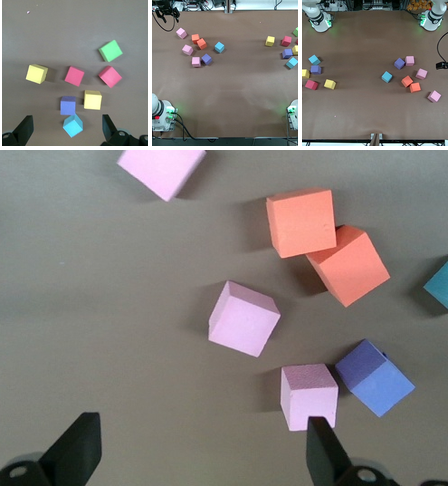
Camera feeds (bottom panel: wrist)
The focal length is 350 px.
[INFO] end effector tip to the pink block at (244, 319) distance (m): 0.239
